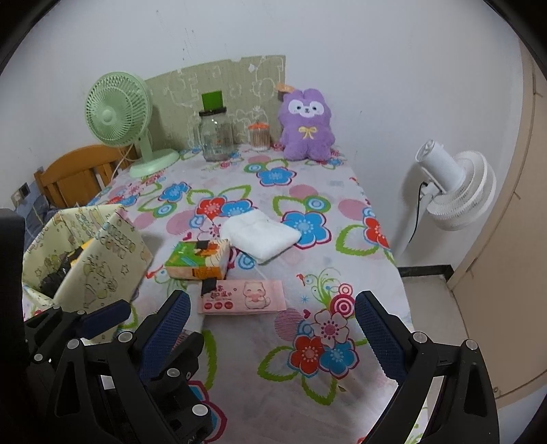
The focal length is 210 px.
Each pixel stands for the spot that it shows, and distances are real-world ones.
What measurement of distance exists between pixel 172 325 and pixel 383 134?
714 millimetres

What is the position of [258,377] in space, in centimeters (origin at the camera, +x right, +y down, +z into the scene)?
(-1.2, 12.9, 15.8)

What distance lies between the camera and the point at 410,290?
0.98m

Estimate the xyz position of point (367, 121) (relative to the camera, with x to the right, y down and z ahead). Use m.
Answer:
(0.293, -0.345, 0.530)

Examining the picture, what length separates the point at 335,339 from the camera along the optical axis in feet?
0.60

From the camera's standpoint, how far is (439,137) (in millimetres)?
505

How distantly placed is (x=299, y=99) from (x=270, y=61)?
15.3cm

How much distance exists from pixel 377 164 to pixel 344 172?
0.934ft

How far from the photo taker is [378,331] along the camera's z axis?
0.08 meters

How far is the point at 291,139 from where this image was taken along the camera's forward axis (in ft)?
1.54

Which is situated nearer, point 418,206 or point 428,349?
point 428,349

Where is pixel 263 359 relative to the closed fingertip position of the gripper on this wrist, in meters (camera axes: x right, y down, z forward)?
(-0.009, 0.080, 0.042)

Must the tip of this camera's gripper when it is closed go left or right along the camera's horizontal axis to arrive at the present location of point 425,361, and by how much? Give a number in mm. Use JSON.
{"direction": "right", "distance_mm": 53}

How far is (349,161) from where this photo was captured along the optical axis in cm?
63.0

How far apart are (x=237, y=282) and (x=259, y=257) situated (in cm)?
4.1

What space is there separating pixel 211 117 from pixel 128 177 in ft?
1.04

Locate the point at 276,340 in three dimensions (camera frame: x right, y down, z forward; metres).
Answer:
(0.005, 0.103, 0.186)

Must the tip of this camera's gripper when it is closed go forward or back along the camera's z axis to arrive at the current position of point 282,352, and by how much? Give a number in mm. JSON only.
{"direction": "forward", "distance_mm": 47}

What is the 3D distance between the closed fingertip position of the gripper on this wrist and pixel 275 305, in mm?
91

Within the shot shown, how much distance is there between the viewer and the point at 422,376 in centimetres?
4.3

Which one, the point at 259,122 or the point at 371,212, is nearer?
the point at 371,212

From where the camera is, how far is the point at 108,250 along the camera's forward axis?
0.18 m

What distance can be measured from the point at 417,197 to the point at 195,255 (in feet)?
2.69

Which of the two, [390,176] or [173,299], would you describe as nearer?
[173,299]

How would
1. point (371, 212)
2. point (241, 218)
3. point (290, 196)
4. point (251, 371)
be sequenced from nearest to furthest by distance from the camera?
point (251, 371) < point (241, 218) < point (371, 212) < point (290, 196)

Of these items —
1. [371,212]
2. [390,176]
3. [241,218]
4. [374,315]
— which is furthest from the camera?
[390,176]

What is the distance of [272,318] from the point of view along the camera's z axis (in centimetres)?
20.4
